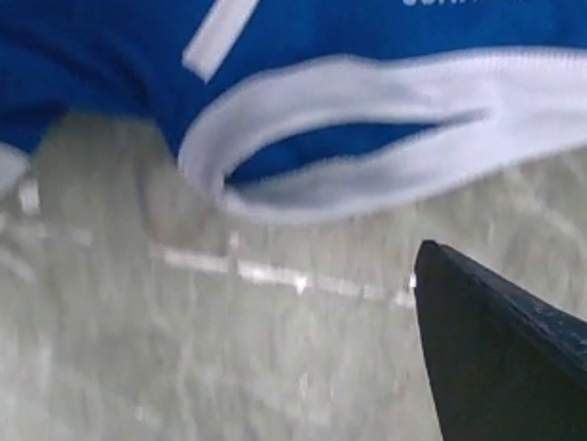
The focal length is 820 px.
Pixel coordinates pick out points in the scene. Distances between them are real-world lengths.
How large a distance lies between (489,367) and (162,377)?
150mm

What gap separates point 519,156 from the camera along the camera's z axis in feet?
0.860

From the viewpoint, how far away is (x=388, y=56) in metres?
0.240

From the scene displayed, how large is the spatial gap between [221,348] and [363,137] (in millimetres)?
76

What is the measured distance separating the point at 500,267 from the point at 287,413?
0.082 metres

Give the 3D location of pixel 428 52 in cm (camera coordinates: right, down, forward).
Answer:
(3.9, -5.0, 24.4)

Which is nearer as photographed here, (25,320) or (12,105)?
(12,105)

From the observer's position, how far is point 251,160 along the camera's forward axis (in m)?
0.233

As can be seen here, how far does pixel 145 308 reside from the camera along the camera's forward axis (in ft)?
0.790

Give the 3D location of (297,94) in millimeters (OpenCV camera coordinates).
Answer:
(1, -36, 231)

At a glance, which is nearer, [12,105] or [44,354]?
[12,105]

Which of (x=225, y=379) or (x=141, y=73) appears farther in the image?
(x=225, y=379)

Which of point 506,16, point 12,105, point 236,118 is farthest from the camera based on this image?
point 506,16

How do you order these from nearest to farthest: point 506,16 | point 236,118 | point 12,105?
point 12,105 < point 236,118 < point 506,16

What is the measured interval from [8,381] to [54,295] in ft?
0.092

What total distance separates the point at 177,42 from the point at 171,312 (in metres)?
0.079

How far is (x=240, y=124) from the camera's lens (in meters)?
0.228

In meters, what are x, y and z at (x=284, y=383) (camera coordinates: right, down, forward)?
(-0.004, 0.050, 0.258)

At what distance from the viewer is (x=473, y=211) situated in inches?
10.47

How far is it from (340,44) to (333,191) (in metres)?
0.044

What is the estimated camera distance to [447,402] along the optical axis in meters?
0.134

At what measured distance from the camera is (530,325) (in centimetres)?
10.4

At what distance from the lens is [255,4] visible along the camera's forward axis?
22.6cm
